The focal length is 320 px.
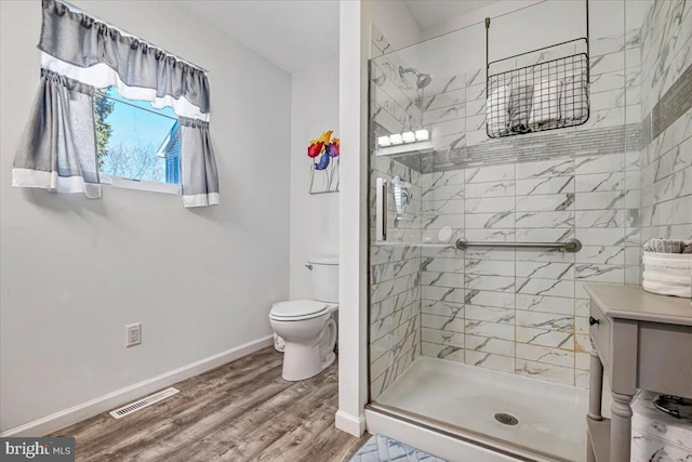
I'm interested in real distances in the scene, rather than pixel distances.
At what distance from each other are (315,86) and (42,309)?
2368 mm

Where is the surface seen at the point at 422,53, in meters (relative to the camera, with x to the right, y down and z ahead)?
(0.45, -1.04, 1.89)

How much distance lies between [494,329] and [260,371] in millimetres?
1562

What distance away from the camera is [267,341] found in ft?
8.75

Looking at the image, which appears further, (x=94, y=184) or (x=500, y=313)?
(x=500, y=313)

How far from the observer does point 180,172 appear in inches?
82.8

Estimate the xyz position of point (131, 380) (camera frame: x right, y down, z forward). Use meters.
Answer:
(-1.21, 0.84, 1.82)

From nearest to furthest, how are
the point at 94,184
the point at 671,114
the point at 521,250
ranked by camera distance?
the point at 671,114
the point at 94,184
the point at 521,250

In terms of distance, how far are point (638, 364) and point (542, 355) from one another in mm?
1312

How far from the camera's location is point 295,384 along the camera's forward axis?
201 cm

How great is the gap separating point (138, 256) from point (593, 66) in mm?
2742

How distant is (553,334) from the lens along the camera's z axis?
6.13ft

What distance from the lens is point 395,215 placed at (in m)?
1.79

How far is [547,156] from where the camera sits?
1.87 meters

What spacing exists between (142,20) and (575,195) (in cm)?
268

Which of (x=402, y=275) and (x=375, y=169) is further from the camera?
(x=402, y=275)

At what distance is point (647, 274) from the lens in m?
0.99

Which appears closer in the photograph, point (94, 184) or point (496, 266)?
point (94, 184)

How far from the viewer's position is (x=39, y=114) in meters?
1.47

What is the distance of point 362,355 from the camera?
1.58m

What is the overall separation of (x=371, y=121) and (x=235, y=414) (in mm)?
1661

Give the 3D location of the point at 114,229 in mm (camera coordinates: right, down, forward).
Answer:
(-1263, -6, 1767)

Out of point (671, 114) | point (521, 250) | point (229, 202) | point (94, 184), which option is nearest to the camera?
point (671, 114)
